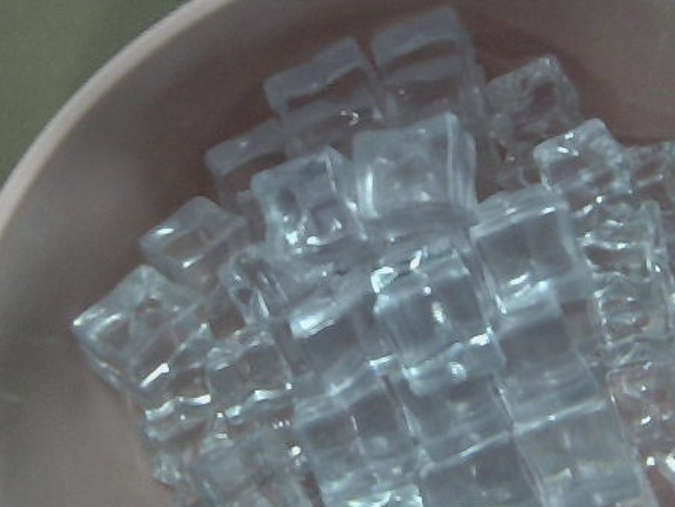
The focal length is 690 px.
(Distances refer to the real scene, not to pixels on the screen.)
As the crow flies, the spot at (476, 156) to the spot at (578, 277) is 38 millimetres.
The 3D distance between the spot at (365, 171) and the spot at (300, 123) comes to 20 millimetres.
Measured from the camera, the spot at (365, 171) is 152 millimetres away.
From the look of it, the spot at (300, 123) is 159 millimetres from the camera.
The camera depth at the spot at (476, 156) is 162 millimetres.
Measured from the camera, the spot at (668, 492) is 180 millimetres away.
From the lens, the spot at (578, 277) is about 166 millimetres away.
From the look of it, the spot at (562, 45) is 156 millimetres from the camera.
